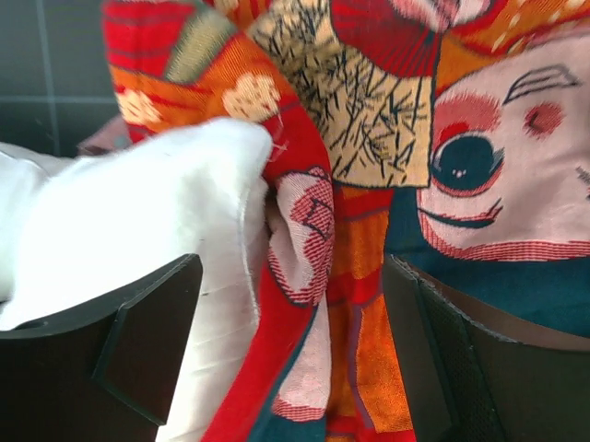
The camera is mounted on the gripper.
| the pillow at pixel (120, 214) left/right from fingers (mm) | left by 78 |
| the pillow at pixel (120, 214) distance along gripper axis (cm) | 2.6 |
